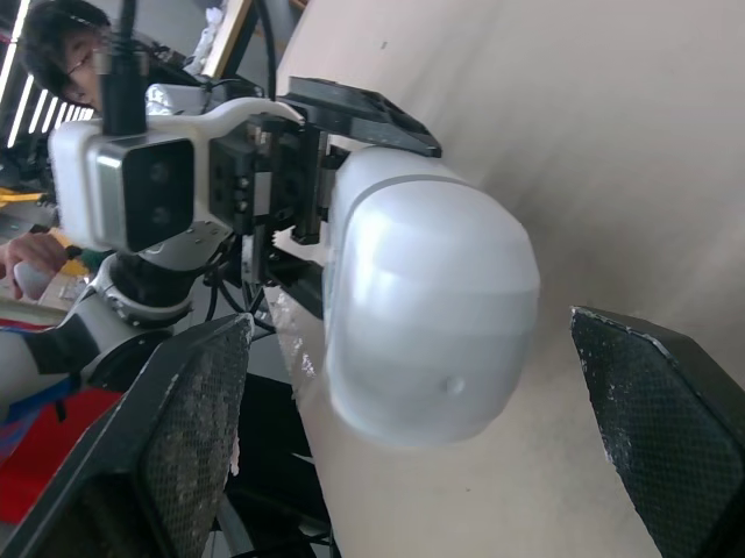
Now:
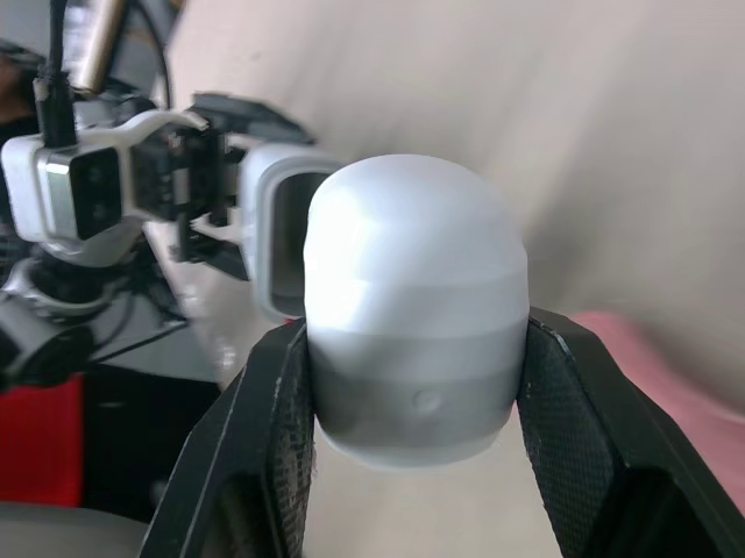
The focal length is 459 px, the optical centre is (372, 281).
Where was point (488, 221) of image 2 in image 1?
moved
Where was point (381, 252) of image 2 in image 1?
moved
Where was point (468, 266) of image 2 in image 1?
moved
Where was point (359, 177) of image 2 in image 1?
moved
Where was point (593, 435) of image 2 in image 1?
on the gripper
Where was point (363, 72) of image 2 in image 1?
[516, 62]
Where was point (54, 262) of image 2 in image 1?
[137, 260]
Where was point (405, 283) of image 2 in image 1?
moved
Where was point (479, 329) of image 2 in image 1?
moved
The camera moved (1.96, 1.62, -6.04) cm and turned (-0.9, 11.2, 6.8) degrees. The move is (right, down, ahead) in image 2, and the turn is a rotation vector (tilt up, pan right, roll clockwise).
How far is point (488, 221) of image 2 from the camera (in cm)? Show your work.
Match in image 1: it moved, so can't triangulate
Depth ≈ 8.1 cm
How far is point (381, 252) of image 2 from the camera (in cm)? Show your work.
Match in image 1: it moved, so can't triangulate
Depth ≈ 7.6 cm
